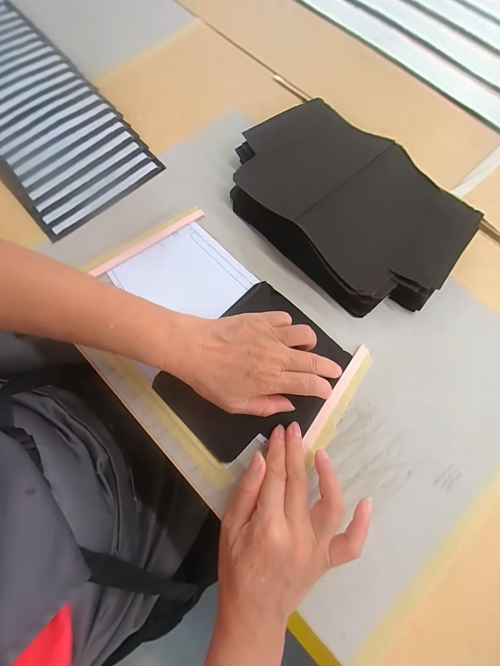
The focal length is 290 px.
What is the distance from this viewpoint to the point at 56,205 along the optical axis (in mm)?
359

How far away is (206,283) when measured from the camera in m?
0.342

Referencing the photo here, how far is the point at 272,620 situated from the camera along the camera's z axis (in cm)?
21.5

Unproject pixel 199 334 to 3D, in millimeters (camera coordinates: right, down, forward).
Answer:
(-44, 1, 254)

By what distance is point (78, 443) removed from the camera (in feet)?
1.049

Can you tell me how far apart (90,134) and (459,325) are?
53.0 cm

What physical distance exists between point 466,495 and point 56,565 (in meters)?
0.353

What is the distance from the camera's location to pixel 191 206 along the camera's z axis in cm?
37.3

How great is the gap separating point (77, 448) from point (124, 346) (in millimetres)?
158

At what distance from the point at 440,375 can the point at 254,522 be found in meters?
0.244

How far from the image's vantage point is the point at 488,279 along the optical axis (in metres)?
0.338

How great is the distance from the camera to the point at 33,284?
223mm

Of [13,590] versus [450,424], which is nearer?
[13,590]

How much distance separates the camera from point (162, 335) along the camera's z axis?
9.63 inches

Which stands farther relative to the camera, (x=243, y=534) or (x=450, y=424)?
(x=450, y=424)

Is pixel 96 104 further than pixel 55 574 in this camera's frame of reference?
Yes

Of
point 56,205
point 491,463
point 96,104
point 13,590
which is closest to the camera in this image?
point 13,590

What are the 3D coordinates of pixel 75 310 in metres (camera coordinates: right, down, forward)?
(-0.140, -0.018, 0.232)

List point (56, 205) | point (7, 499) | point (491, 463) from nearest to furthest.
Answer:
point (7, 499)
point (491, 463)
point (56, 205)

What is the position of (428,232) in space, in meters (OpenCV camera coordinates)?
(0.208, -0.117, 0.335)

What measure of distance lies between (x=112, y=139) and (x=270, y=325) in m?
0.352

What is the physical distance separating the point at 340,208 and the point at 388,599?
38.0cm

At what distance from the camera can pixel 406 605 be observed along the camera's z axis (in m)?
0.251
